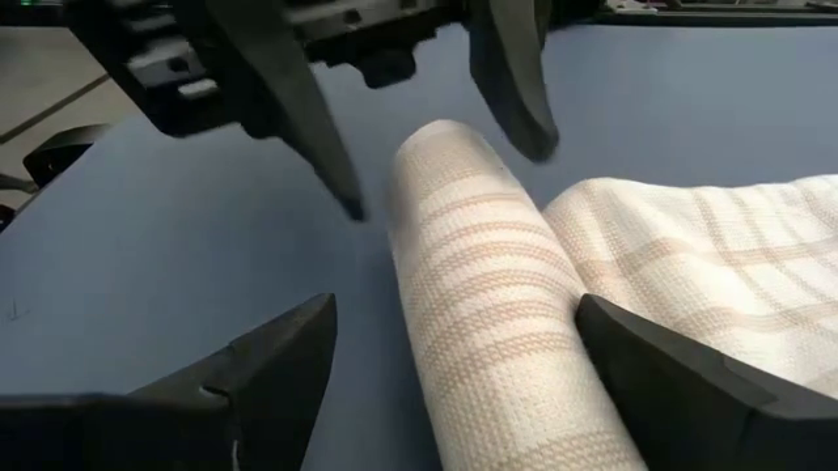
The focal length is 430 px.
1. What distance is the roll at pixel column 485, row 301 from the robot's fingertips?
About 1.3 centimetres straight-line.
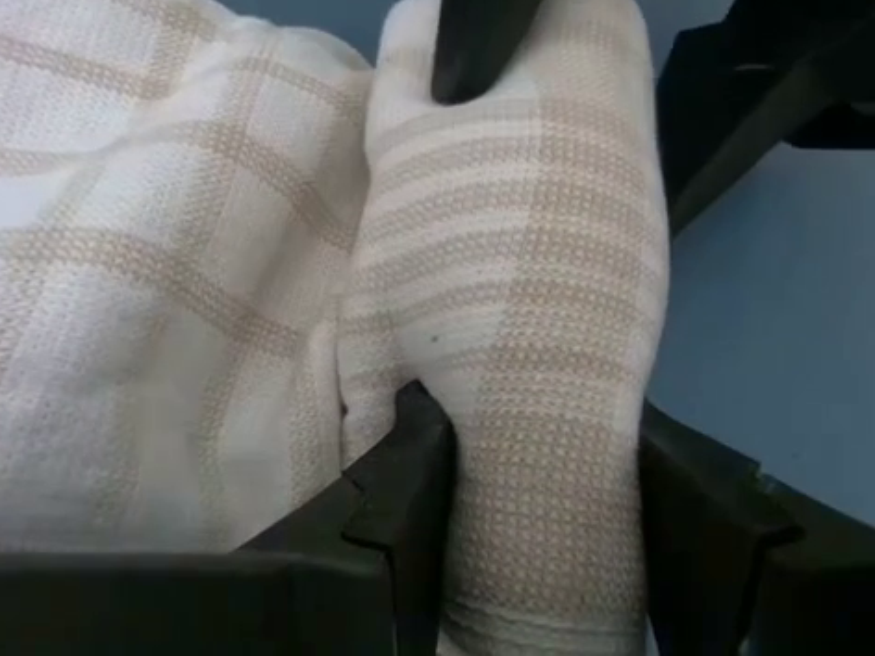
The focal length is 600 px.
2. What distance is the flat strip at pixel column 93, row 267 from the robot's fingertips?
About 7.7 centimetres straight-line.
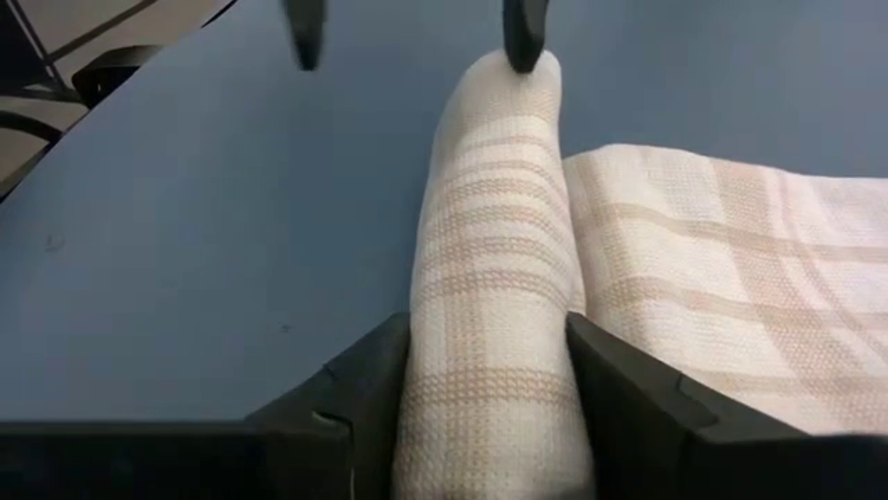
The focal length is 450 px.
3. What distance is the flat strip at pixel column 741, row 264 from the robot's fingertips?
About 8.7 centimetres straight-line.
